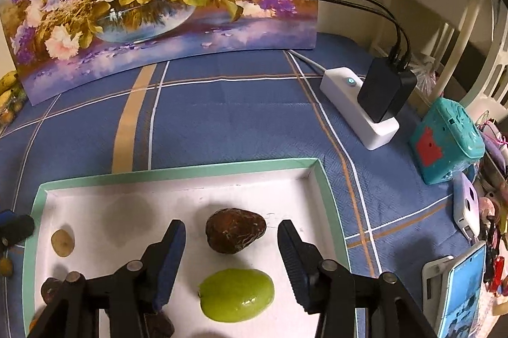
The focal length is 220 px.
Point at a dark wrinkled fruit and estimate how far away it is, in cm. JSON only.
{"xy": [235, 234], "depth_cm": 14.3}
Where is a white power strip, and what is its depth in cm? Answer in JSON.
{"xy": [356, 104], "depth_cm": 20.7}
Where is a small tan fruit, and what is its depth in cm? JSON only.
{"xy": [62, 242], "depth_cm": 14.8}
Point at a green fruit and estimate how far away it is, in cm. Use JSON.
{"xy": [236, 294], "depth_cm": 11.5}
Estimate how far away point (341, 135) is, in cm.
21.8
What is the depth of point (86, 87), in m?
0.300
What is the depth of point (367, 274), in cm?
14.2
